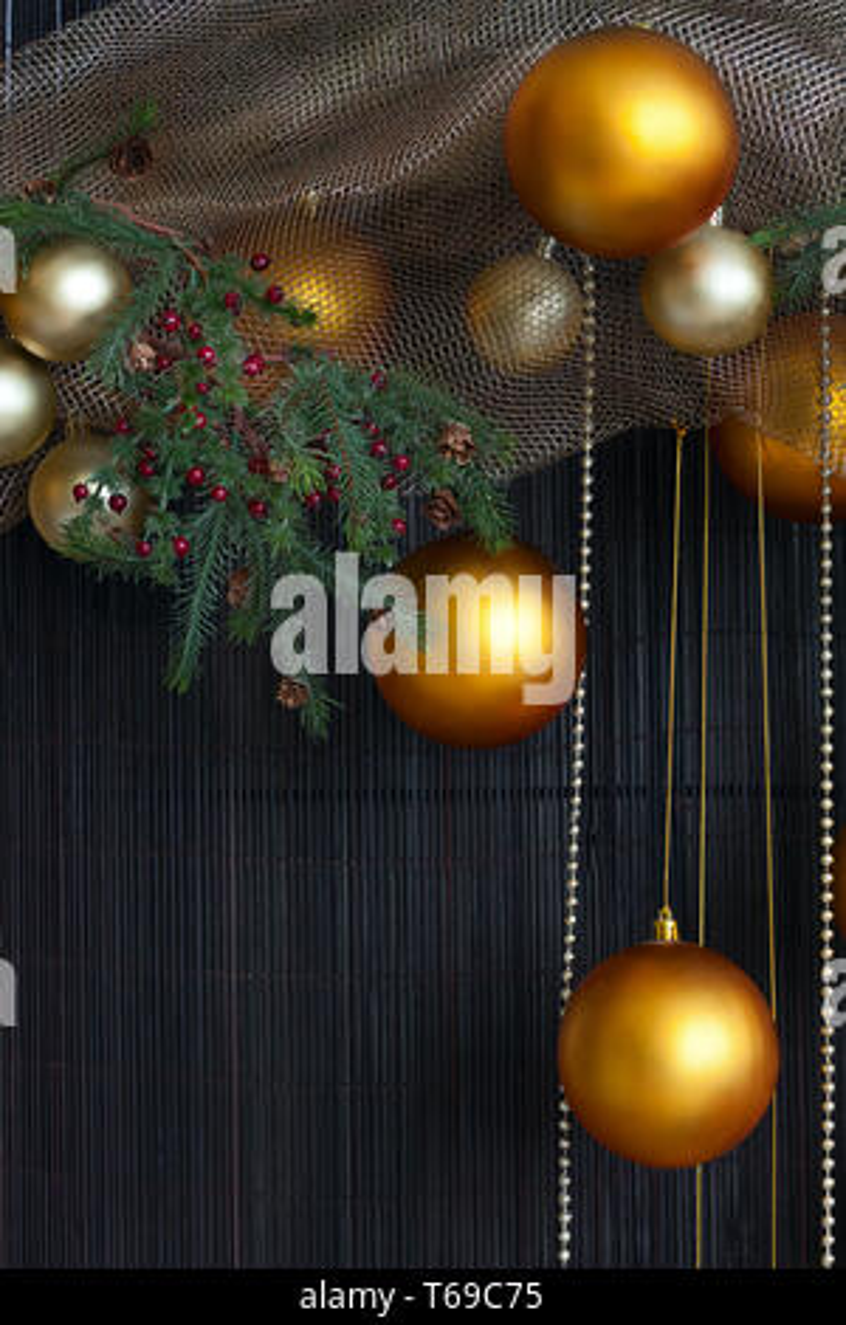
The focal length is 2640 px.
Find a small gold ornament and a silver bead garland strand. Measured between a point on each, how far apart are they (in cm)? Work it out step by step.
Small gold ornament: pixel (669, 1052), depth ≈ 93.6 cm
Silver bead garland strand: pixel (576, 756), depth ≈ 103.2 cm
Difference across the image ≈ 10.5 cm
Depth difference = 103.2 - 93.6 = 9.6 cm
Straight-line distance = √(difference across the image² + depth difference²) = √(10.5² + 9.6²) = 14.2 cm
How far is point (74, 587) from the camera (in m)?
1.116
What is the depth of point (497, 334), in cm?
97.7
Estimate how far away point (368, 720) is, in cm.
110.5
